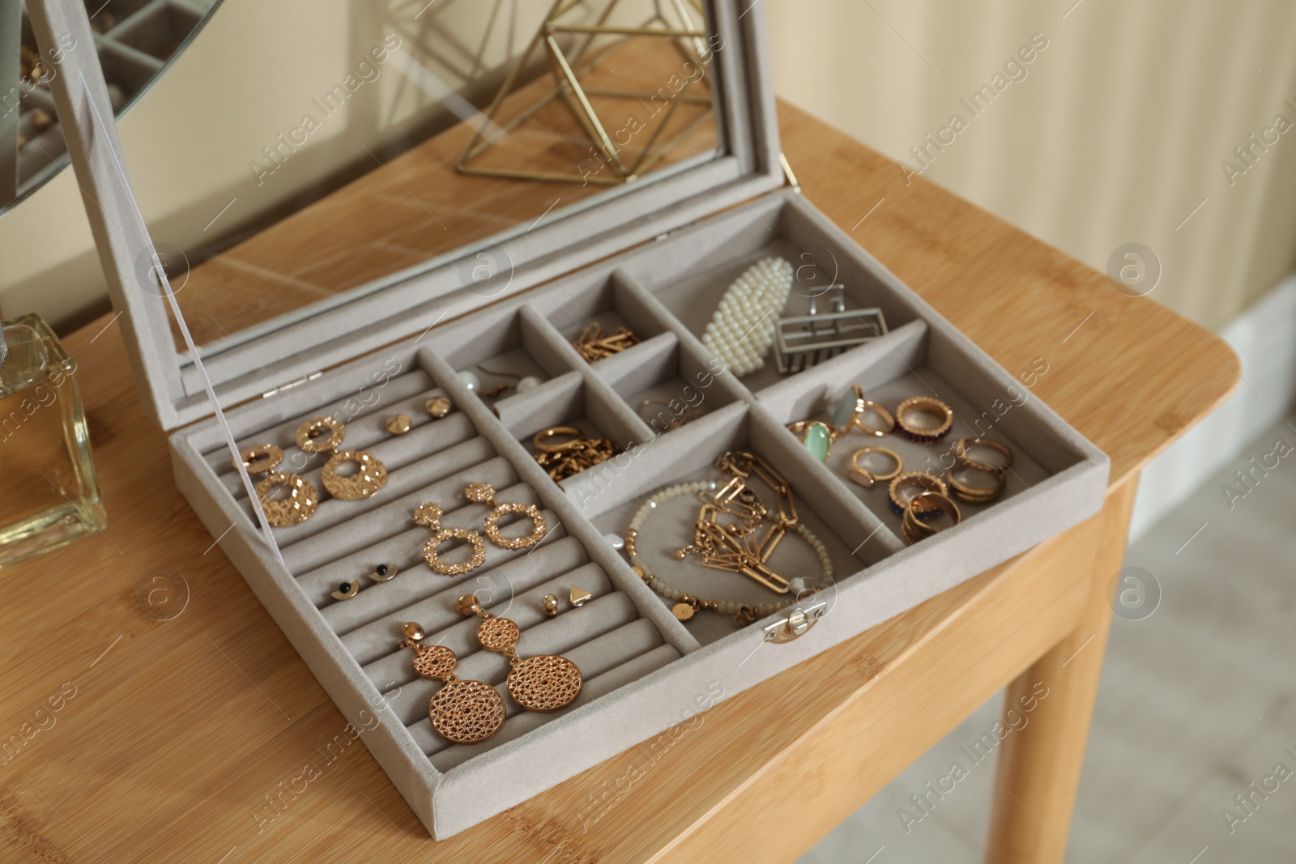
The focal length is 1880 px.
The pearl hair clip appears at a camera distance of 796 millimeters.
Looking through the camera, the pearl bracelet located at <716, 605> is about 702 millimeters away.
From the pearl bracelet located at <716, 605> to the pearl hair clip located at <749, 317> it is 148 millimeters.
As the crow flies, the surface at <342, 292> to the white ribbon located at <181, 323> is 88 millimeters.
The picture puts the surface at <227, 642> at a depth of 703 millimeters.
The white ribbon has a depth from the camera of 692 millimeters.
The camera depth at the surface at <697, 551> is 729 millimeters.
